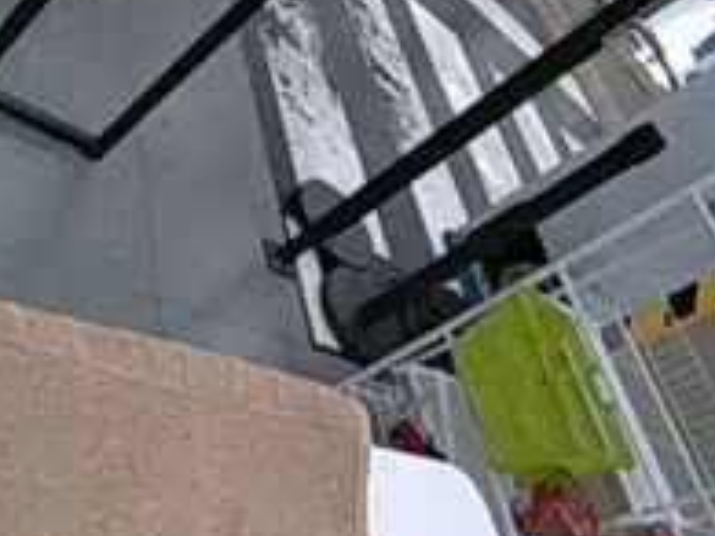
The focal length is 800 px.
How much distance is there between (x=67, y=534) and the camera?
291 millimetres

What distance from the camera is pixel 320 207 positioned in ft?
7.628

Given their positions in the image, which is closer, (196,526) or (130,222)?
(196,526)

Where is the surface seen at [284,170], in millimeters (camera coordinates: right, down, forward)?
(-221, -287, 2338)

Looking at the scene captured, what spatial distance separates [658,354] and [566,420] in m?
0.821

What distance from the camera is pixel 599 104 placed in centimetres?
630.2

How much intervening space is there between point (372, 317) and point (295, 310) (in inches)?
10.12

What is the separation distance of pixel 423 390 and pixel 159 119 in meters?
0.957

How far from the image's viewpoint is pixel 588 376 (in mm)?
1621

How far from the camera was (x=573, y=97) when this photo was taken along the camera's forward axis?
6548 mm

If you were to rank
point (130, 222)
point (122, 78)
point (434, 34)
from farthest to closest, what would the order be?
point (434, 34) → point (122, 78) → point (130, 222)

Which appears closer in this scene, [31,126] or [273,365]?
[31,126]

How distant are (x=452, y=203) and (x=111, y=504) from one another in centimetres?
302.8

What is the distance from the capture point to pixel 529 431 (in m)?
1.509

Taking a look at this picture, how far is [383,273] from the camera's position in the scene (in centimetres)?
242.9

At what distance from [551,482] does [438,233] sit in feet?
5.238

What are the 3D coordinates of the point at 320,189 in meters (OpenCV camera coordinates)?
(-0.116, -0.236, 2.386)

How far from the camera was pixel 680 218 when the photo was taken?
214.0cm

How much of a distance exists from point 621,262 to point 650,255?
0.235ft

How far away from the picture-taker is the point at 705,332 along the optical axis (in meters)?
2.128

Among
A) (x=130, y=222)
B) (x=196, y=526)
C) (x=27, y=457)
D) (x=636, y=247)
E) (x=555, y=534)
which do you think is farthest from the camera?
(x=636, y=247)

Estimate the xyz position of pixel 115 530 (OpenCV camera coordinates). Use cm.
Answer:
(-9.7, 10.5, 30.8)

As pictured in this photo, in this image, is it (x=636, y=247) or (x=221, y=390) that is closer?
(x=221, y=390)
